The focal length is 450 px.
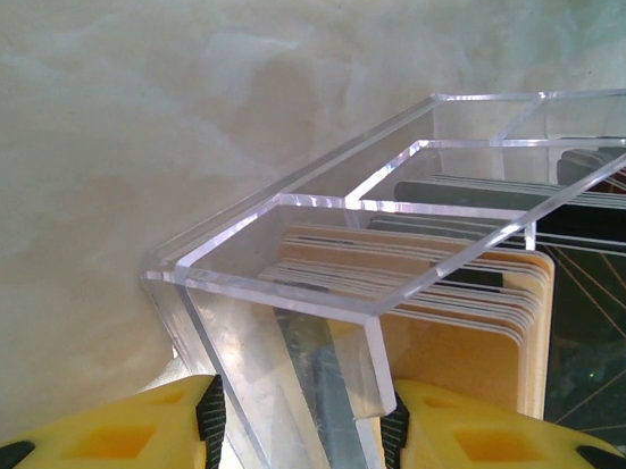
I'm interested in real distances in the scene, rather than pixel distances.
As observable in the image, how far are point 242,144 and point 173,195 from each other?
18mm

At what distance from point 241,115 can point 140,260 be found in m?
0.036

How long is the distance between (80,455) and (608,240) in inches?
3.81

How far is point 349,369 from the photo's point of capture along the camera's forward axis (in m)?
0.075

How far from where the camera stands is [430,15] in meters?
0.121

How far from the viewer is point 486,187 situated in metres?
0.096

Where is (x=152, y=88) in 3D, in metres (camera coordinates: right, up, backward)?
(-0.029, 0.027, -0.080)

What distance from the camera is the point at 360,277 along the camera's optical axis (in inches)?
3.13

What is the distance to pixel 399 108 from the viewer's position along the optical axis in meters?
0.123

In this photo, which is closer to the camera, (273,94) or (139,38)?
(139,38)

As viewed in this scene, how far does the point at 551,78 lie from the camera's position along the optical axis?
17.4 cm

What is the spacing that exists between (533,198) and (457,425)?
4.4 cm

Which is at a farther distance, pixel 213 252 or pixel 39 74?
pixel 213 252

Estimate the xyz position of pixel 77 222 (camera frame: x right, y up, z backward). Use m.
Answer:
(-0.042, 0.002, -0.078)

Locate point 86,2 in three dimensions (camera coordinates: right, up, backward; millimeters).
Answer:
(-36, 37, -70)

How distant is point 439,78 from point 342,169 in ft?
0.145

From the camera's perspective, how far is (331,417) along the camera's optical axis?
0.279 feet

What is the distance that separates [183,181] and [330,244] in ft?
0.105

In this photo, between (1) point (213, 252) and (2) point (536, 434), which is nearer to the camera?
(2) point (536, 434)

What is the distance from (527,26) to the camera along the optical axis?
0.153 m

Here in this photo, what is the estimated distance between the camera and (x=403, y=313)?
0.078 metres
